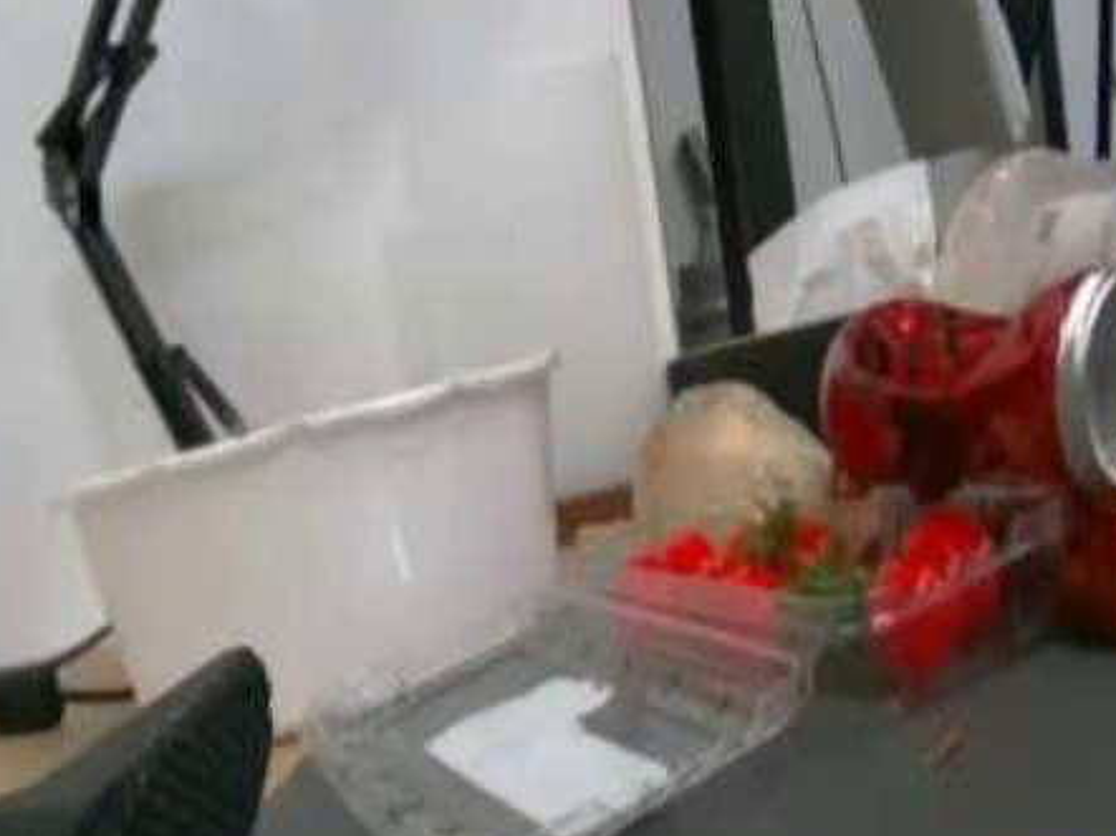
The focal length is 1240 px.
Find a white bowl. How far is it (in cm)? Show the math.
Pixel: (352, 541)
Edge pixels: (113, 626), (551, 495)
Span in pixels = √((551 - 113)² + (626 - 495)²) = 457 px
Actual span ≈ 18.6 cm
Depth = focal length × actual span / span in pixels = 1240 × 18.6 / 457 = 50.5 cm
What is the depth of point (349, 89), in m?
0.836
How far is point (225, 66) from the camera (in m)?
0.836
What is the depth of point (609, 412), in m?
0.826
